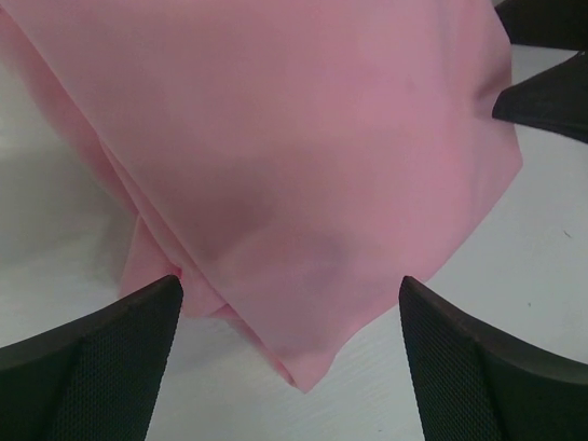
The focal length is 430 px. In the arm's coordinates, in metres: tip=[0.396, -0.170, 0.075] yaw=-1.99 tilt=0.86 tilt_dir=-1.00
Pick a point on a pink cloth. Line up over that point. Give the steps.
Pink cloth: pixel (294, 132)
Going straight down, the gripper lands at: (248, 263)
Gap right in the image ≈ 0.020 m
Gap up in the image ≈ 0.054 m
Image right, in the arm's axes = (cos(yaw), sin(yaw)) = (cos(-1.99), sin(-1.99)) = (-0.407, -0.913)
Image up, in the arm's axes = (-sin(yaw), cos(yaw)) = (0.913, -0.407)
Move = gap right · image right + gap up · image up = 0.020 · (-0.407, -0.913) + 0.054 · (0.913, -0.407) = (0.041, -0.040) m
Target = tip + move = (0.396, -0.170) + (0.041, -0.040) = (0.437, -0.210) m
Length of the move = √(0.041² + (-0.040)²) = 0.057 m
Already lined up (within 0.02 m)? 0.057 ≥ 0.02, so no
